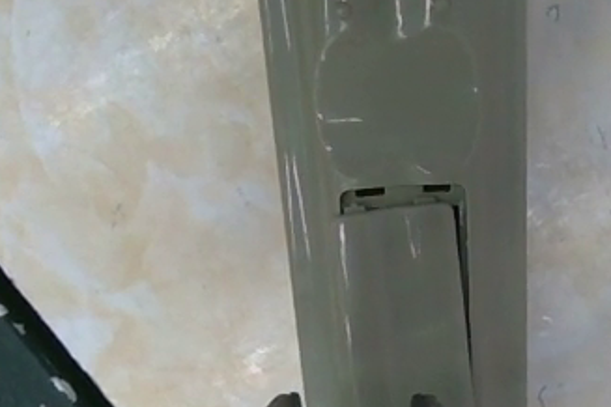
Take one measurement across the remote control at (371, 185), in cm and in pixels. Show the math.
True size ≈ 4.7 cm
Edge pixels: (282, 194), (526, 172)
Size in pixels = √((526 − 282)² + (194 − 172)²) = 245 px
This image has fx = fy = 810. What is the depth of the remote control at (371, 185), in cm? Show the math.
Distance from the camera = focal length × true size ÷ size in pixels = 810 × 4.7 ÷ 245 = 15.5 cm
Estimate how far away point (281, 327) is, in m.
0.19
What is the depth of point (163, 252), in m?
0.18
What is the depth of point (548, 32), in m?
0.16
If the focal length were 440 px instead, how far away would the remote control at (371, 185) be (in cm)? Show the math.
Distance from the camera = focal length × true size ÷ size in pixels = 440 × 4.7 ÷ 245 = 8.4 cm
